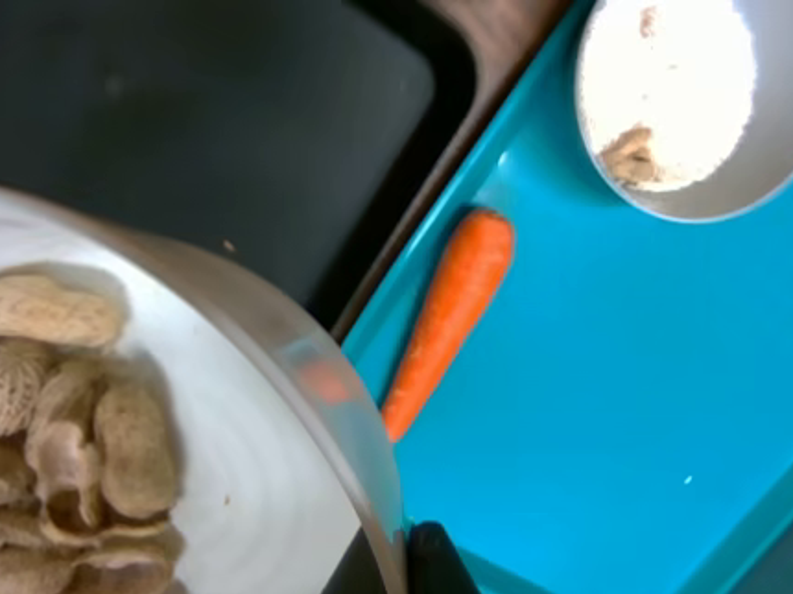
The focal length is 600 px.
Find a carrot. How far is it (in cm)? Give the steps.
Position in the image: (476, 259)
Edges: (420, 315), (465, 337)
Size in pixels = sqrt((465 - 420)^2 + (337 - 315)^2) = 50 px
Physical size ≈ 2.4 cm
Distance = focal length * physical size / size in pixels = 600 * 2.4 / 50 = 28.8 cm
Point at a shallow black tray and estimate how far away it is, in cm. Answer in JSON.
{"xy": [238, 126], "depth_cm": 27.0}
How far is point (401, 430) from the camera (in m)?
0.317
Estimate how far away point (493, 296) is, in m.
0.314
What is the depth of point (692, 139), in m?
0.283
